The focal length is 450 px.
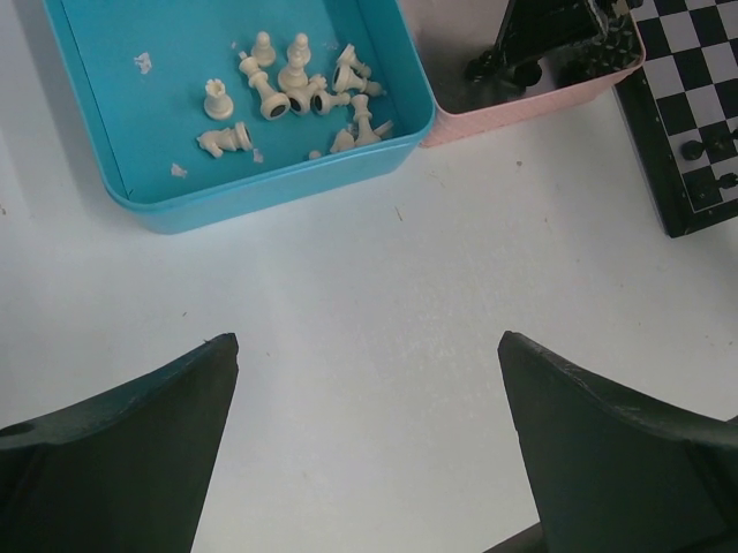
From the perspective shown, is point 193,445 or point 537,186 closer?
point 193,445

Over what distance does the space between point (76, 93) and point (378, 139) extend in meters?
0.168

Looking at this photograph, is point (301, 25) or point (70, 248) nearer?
point (70, 248)

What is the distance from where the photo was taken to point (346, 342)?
0.293m

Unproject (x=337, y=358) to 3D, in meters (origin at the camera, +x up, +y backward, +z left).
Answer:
(-0.051, -0.291, 0.023)

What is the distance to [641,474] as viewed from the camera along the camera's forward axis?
0.069 m

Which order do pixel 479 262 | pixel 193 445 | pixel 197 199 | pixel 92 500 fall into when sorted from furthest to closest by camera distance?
pixel 479 262 > pixel 197 199 > pixel 193 445 > pixel 92 500

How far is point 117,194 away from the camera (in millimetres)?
218

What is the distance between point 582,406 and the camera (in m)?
0.088

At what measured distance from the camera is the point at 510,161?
335mm

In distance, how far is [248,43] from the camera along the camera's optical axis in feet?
0.970

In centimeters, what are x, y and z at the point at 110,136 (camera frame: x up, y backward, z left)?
(8.7, -27.0, 15.9)

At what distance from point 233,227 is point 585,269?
25.7 centimetres

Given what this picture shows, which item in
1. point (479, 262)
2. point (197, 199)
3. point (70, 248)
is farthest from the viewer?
point (479, 262)

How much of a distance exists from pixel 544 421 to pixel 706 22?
1.428 feet

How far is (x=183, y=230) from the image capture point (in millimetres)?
273

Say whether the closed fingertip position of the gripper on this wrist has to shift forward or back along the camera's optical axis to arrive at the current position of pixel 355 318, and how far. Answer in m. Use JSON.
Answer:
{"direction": "forward", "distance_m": 0.147}

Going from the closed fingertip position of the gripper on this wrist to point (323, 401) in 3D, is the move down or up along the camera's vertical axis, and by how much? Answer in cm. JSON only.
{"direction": "down", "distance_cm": 6.0}

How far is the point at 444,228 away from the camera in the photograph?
1.041ft

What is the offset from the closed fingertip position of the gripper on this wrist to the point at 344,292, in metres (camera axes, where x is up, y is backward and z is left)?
(0.010, -0.147, 0.017)

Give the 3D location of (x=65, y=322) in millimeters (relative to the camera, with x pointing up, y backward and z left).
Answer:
(-24, -257, 177)

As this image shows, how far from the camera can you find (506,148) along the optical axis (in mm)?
336

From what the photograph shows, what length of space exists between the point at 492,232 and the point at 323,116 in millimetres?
143

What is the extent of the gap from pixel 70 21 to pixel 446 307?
11.67 inches

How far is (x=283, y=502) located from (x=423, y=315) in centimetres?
14.8

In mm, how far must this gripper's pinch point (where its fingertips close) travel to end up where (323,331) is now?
145
